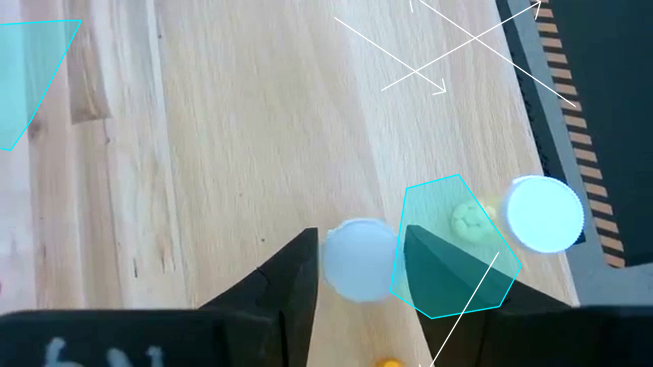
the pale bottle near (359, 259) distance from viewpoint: 10.6 centimetres
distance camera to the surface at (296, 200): 17.4 centimetres
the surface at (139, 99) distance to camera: 33.6 centimetres
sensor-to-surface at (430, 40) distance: 18.7 centimetres
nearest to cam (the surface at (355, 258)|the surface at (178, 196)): The surface at (355, 258)
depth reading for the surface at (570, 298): 16.7 centimetres
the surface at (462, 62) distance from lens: 18.5 centimetres
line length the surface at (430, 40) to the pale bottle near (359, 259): 14.2 centimetres
